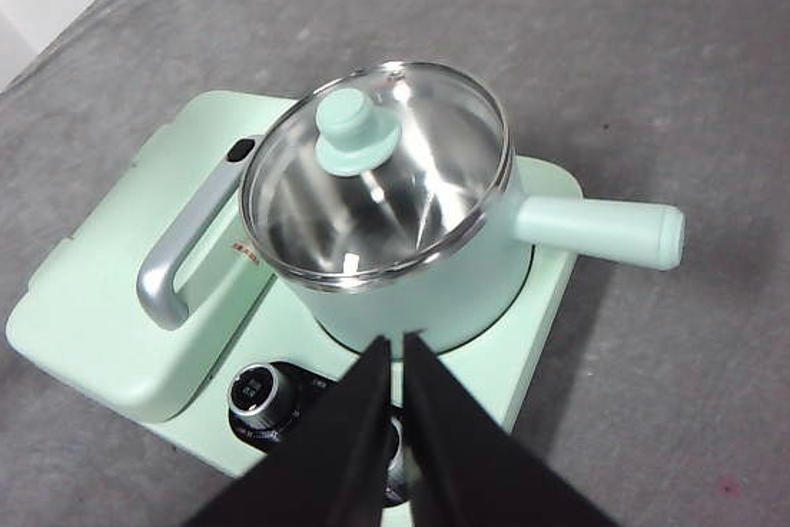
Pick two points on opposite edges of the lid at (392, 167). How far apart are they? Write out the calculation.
Physical size ≈ 15.4 cm
Endpoints: (248, 228), (504, 121)
Size in pixels = sqrt((504 - 248)^2 + (228 - 121)^2) = 277 px
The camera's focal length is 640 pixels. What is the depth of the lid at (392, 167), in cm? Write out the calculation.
Distance = focal length * physical size / size in pixels = 640 * 15.4 / 277 = 35.6 cm
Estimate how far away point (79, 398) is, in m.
0.512
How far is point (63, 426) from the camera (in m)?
0.500
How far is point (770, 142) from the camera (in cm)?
46.0
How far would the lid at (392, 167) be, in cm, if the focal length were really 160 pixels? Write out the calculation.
Distance = focal length * physical size / size in pixels = 160 * 15.4 / 277 = 8.9 cm
